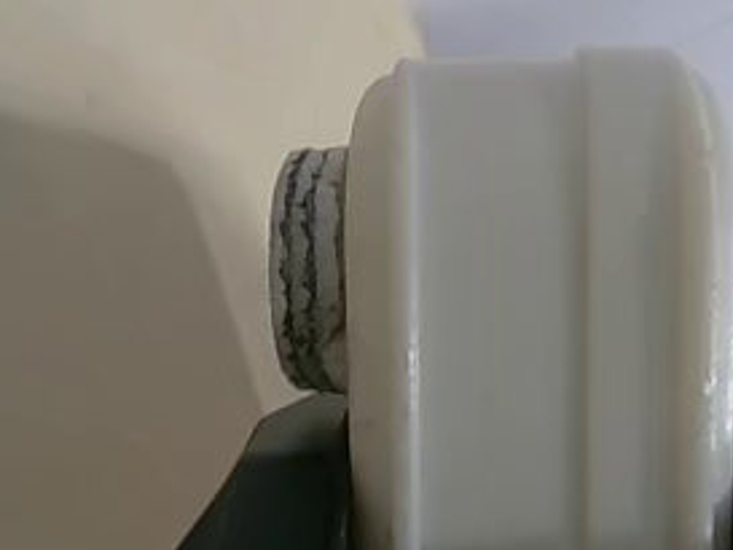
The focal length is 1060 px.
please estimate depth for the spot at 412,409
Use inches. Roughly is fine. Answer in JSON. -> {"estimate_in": 3}
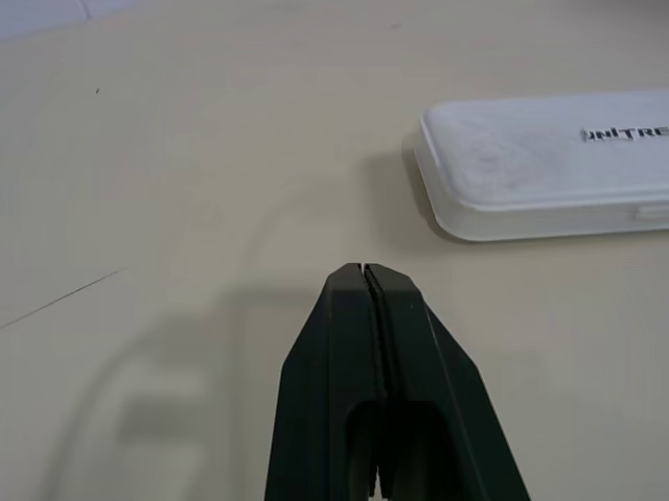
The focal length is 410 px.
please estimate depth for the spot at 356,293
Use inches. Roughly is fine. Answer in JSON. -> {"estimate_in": 3}
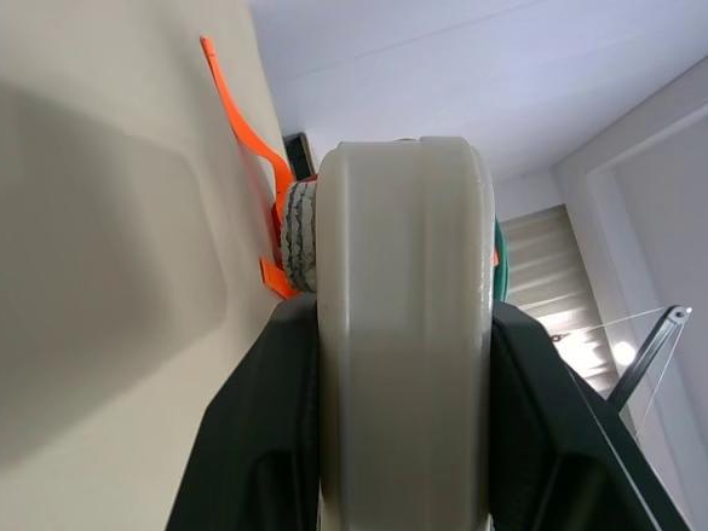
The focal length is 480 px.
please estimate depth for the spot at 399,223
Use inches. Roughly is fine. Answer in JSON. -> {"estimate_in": 3}
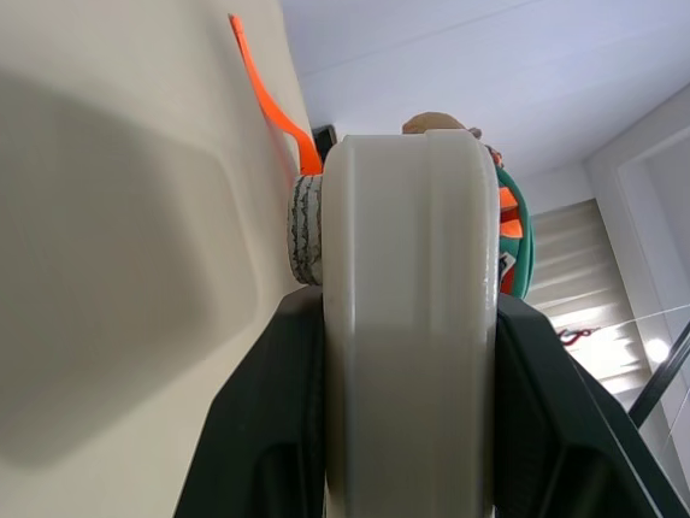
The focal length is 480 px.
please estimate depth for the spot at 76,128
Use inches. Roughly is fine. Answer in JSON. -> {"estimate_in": 5}
